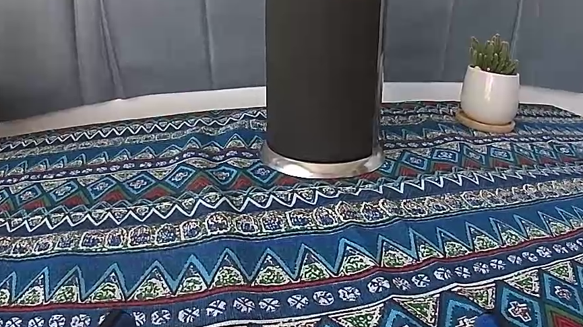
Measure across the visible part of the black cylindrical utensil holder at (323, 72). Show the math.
True size ≈ 9.8 cm
Opposite edges: (266, 78), (381, 80)
Size in the image = √((381 − 266)² + (80 − 78)²) = 115 px
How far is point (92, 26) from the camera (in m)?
0.52
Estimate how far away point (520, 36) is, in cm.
66.9
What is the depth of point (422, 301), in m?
0.21
